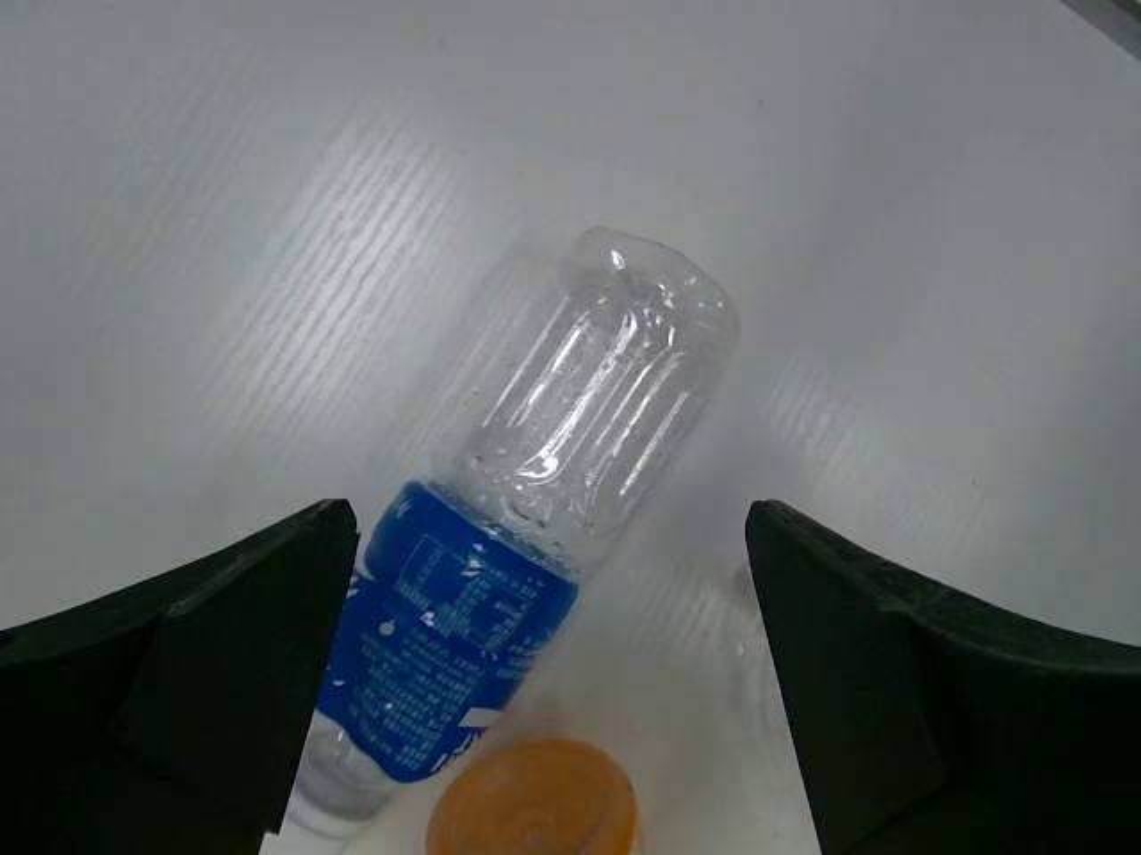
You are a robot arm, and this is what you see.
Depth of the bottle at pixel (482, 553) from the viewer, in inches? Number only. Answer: 7.2
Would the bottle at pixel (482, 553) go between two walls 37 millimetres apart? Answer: No.
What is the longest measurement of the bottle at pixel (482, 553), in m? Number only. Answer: 0.238
